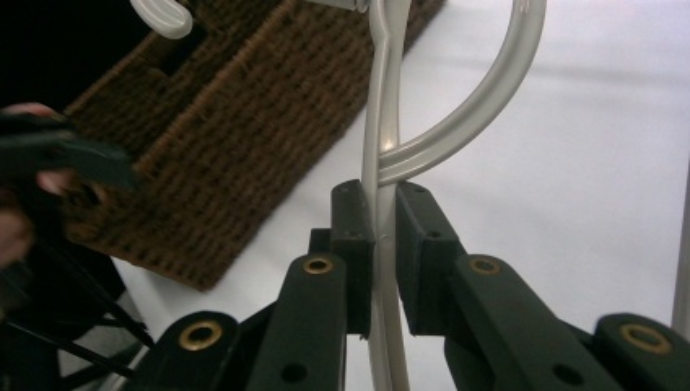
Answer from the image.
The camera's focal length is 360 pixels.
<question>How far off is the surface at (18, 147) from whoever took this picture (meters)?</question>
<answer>0.192 m.</answer>
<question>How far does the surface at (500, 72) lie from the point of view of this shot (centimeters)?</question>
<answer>9.1 cm.</answer>
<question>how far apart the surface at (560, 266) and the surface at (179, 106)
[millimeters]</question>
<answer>469 mm.</answer>
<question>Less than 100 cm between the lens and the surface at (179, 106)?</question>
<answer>Yes.</answer>
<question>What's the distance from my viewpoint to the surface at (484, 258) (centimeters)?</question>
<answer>7.4 cm.</answer>
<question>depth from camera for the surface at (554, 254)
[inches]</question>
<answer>7.9 in.</answer>
